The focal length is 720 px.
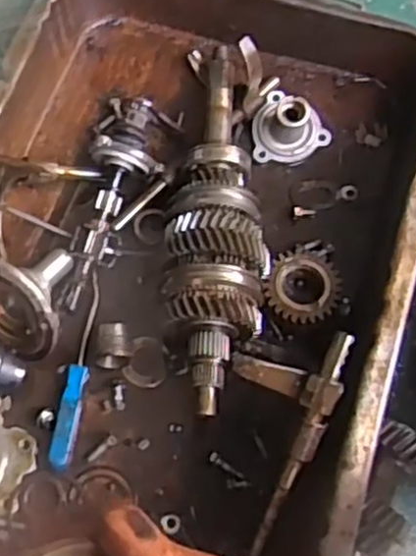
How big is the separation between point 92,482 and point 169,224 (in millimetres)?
253

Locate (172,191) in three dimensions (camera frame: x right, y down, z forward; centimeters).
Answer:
(-3.7, -8.8, 71.3)

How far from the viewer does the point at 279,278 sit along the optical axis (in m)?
0.715

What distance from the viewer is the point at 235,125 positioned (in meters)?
0.779

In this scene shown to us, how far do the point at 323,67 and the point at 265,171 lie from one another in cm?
13.0

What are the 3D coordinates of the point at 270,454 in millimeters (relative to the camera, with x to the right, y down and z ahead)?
(54, 157, 674)

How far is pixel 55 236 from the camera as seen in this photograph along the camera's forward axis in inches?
28.54

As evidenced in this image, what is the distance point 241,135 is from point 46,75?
22.3 cm

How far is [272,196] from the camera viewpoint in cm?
78.9

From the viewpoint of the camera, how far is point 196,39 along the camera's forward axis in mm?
787

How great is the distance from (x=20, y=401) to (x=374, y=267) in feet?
1.217

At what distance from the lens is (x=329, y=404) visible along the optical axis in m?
0.616

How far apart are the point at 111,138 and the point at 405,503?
43.4cm

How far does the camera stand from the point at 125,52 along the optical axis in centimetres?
79.3

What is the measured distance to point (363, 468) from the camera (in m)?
0.594

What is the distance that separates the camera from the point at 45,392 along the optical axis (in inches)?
27.29

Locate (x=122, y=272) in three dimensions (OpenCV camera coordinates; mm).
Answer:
(-86, -6, 703)

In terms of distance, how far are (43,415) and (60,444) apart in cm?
3.3
